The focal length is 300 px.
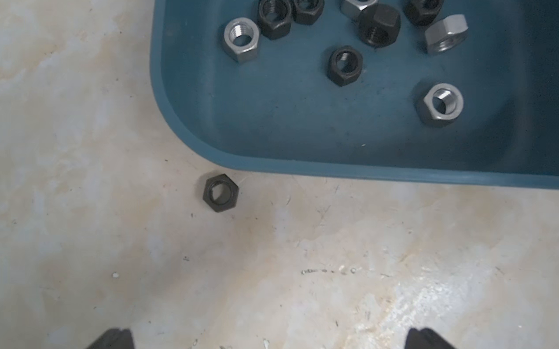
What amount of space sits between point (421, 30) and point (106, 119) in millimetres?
226

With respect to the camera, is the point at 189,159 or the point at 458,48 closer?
the point at 189,159

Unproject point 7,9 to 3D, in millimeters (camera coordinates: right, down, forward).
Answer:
(-194, -110, 195)

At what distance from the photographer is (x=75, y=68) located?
0.19 meters

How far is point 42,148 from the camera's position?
0.18 meters

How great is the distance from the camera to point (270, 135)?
0.20 metres

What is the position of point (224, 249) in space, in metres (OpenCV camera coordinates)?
(-0.036, 0.045, 0.187)

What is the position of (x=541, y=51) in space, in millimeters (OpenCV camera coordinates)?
(170, -76, 204)

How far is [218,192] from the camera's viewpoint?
0.19 m

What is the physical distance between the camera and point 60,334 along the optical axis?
0.565 feet

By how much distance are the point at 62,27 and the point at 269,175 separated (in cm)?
17.6

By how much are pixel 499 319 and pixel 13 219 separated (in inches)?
12.29

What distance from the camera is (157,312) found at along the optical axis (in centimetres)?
17.9

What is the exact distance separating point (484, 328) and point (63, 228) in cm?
27.1

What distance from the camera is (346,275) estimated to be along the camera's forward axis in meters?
0.19

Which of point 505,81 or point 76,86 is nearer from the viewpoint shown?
point 76,86

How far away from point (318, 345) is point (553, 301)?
15.1cm

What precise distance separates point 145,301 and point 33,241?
80 millimetres

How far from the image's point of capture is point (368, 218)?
0.20 metres

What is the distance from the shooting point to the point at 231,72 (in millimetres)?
199
